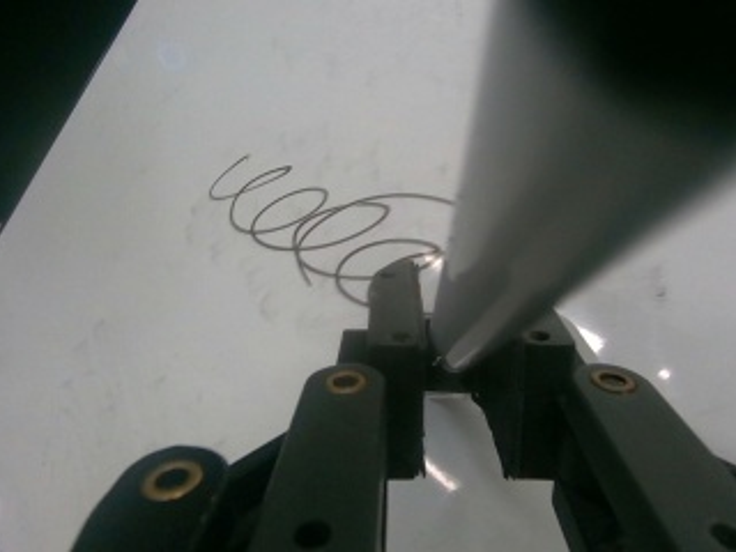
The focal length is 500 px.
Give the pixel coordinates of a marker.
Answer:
[539, 194]

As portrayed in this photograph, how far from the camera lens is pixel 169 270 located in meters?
0.19

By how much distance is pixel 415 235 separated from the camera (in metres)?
0.14

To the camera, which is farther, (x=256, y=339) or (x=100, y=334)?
(x=100, y=334)

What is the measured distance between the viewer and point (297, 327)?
5.90 inches

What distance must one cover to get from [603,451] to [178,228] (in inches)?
6.89

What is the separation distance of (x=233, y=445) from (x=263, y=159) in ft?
0.32

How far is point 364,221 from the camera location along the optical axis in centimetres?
14.8

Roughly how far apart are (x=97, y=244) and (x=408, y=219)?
15.0 cm

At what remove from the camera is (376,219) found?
14.6 centimetres

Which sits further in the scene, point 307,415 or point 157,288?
point 157,288

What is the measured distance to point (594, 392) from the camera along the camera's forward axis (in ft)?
0.22

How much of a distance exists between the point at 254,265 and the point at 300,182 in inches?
1.23

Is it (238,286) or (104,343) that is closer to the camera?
(238,286)

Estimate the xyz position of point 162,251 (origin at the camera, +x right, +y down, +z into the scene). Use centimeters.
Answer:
(-7.8, -0.9, 19.6)

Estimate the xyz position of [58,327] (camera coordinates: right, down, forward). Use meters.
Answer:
(-0.129, 0.022, 0.218)

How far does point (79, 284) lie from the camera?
0.22 metres

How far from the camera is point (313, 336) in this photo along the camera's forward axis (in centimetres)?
14.5
